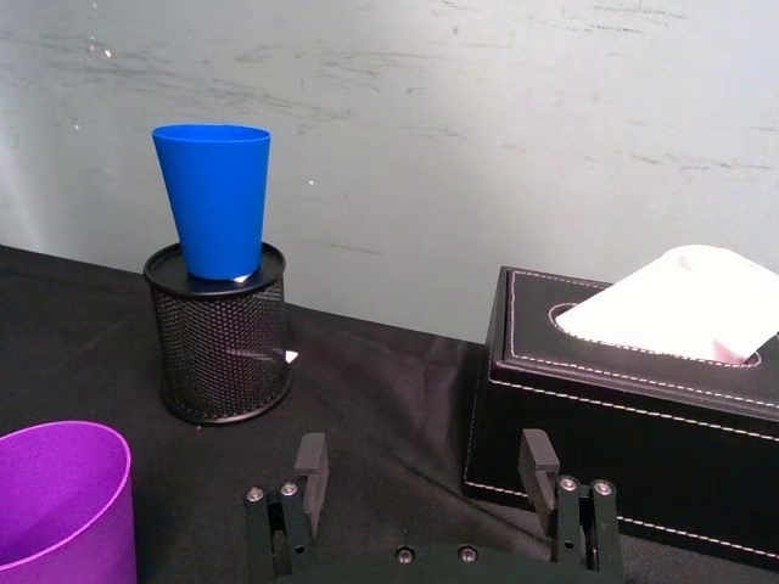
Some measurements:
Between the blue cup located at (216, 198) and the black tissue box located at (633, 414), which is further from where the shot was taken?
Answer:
blue cup
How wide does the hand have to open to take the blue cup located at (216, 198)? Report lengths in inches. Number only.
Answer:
2.0
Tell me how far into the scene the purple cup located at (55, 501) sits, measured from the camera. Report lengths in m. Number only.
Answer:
0.200
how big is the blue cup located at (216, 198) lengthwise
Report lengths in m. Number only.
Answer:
0.096
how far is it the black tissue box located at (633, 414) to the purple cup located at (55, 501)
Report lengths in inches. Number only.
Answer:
10.1
